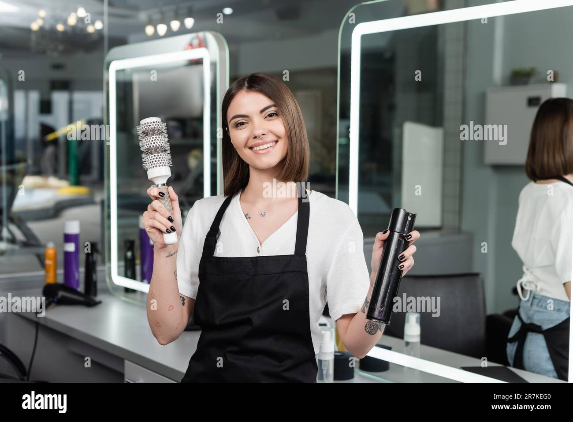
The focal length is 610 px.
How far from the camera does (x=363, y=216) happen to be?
348cm

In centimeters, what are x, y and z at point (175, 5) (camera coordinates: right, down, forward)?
(-84, -155, 461)

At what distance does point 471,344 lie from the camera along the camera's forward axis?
2344 millimetres

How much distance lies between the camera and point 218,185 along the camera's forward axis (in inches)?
68.8

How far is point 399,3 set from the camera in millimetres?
3090

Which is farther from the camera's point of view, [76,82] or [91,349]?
[76,82]

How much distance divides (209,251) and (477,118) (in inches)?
133

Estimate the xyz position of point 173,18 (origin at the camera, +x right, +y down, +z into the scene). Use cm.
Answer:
(-85, -145, 461)

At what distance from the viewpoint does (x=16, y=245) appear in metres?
3.90

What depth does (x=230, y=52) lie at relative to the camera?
201 inches

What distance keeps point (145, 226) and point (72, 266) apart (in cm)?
147

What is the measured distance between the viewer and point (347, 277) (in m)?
1.07

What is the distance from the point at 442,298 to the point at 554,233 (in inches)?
28.0

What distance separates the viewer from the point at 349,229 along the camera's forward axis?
1113 mm

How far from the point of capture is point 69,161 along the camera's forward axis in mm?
4535

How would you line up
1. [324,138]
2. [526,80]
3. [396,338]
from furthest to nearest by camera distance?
[324,138] → [526,80] → [396,338]

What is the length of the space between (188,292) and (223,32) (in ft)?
14.2

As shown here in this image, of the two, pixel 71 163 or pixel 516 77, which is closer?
pixel 516 77

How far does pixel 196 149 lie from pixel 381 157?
2.05 meters

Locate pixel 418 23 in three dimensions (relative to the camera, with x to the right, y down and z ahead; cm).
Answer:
(30, -43, 141)

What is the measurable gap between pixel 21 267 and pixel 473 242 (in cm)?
282

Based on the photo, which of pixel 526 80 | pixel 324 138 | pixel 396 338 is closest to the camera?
pixel 396 338

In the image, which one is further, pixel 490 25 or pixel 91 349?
pixel 490 25
